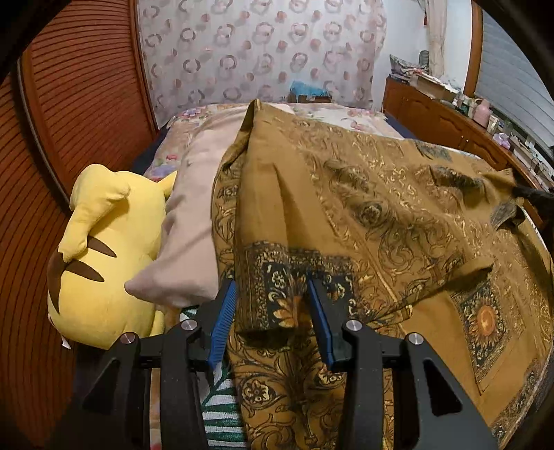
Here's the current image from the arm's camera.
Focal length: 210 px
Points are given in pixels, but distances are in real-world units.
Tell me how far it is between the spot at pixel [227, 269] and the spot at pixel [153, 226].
31 cm

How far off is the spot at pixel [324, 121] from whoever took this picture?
95 cm

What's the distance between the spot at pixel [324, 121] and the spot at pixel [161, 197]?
89 cm

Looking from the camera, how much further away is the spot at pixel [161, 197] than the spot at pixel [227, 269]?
28 cm

